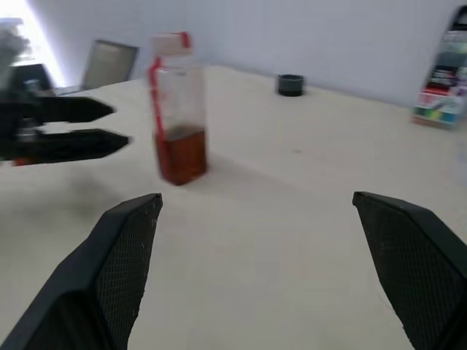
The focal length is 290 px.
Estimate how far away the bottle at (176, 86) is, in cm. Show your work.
Actual size: about 17.2 cm
Edge pixels: (172, 33), (184, 183)
Apparent size = sqrt((184 - 172)^2 + (183 - 33)^2) = 150 px
Depth = focal length * actual size / apparent size = 290 * 17.2 / 150 = 33.3 cm
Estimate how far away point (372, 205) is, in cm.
9.0
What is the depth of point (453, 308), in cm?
5.8
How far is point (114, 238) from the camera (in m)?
0.066
